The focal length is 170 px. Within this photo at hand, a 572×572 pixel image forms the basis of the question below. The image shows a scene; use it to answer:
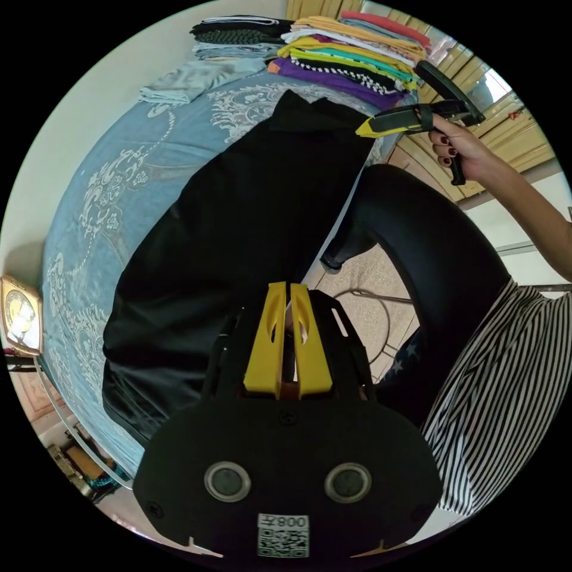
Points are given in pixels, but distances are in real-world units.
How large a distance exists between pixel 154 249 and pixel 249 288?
0.687 ft

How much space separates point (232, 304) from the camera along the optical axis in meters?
0.271

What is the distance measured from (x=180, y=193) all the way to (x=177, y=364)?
339 millimetres

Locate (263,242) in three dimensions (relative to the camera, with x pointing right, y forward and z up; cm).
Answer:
(-4.4, 27.6, 8.4)

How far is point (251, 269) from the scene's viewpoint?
274 millimetres

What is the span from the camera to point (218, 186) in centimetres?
26.6

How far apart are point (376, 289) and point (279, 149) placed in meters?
0.876

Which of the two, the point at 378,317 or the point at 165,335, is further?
the point at 378,317

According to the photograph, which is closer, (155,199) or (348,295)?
(155,199)

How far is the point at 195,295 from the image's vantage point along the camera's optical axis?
0.263 metres

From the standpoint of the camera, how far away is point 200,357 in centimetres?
26.6

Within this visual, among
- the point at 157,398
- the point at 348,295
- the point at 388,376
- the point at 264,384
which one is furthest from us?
the point at 348,295

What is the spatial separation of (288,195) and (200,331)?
0.958ft

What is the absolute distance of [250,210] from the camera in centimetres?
27.2

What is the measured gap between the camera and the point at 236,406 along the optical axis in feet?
0.162

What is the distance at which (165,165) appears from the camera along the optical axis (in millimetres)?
263

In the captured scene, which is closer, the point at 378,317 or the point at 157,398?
the point at 157,398

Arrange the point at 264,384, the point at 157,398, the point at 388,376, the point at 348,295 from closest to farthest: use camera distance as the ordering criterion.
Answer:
the point at 264,384
the point at 157,398
the point at 388,376
the point at 348,295

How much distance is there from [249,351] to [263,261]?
218 mm

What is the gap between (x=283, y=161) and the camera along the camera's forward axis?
0.896ft

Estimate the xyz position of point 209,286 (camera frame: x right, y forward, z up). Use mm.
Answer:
(-135, 266, 10)

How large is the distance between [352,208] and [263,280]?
29.5 centimetres

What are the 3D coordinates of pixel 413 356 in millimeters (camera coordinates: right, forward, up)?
(263, 279, -135)
